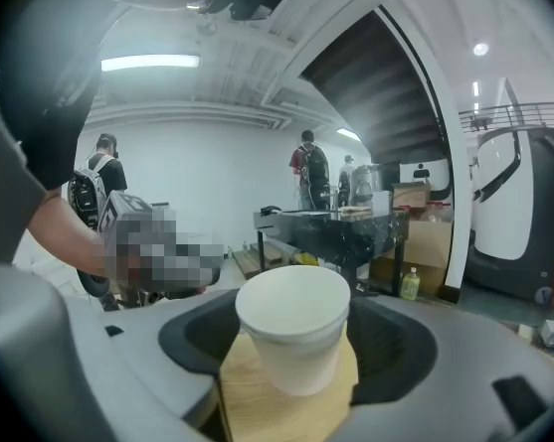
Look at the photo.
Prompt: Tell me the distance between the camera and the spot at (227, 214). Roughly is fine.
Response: 2.8 m.

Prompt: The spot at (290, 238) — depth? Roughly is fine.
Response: 0.7 m.

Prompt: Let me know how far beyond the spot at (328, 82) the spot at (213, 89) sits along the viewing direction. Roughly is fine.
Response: 0.4 m.

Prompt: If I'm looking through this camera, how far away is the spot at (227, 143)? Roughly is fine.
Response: 2.8 m.

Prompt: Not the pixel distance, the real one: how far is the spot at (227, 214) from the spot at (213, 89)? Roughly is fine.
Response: 2.3 m.

